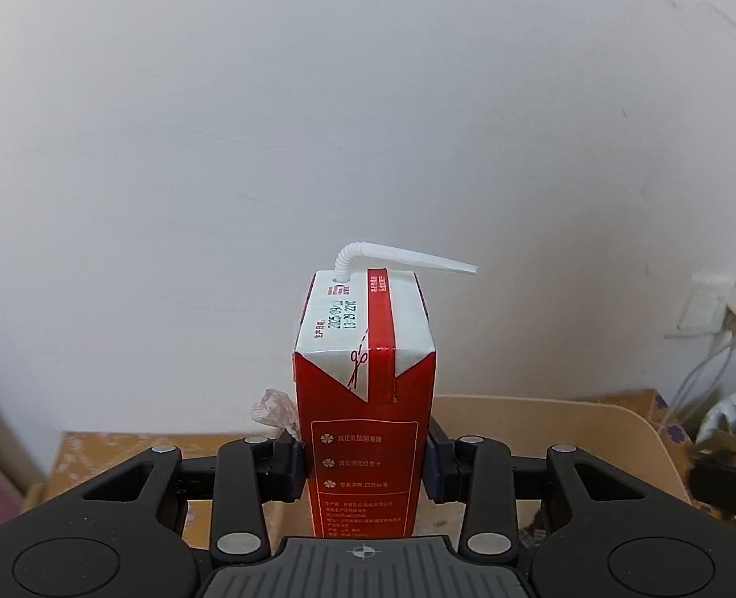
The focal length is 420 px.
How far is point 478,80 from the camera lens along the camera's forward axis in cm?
26.4

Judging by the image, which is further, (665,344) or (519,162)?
(665,344)

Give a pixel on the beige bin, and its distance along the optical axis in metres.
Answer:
(565, 419), 0.316 metres

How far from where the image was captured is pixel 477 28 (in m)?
0.243

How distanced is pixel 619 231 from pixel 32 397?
60.9cm

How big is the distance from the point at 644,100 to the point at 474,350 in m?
0.284

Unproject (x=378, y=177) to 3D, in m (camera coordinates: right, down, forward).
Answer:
(0.008, -0.088, 0.297)

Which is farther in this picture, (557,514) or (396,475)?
(396,475)

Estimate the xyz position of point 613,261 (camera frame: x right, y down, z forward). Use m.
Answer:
(0.241, -0.040, 0.365)

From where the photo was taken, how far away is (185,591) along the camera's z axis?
0.145ft

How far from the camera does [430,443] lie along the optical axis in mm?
113

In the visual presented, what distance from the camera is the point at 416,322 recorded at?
11.0 cm

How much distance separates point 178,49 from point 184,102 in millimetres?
39

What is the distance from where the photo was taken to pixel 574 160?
0.304 meters

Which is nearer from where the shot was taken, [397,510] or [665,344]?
[397,510]

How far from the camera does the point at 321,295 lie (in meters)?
0.122

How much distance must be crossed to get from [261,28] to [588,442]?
0.402m

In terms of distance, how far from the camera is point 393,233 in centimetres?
32.4
